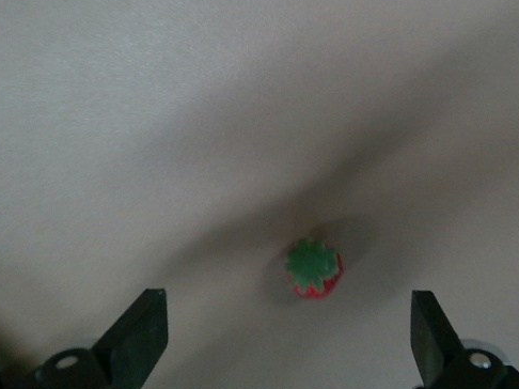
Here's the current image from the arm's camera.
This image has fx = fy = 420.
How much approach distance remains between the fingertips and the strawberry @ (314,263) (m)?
around 0.054 metres
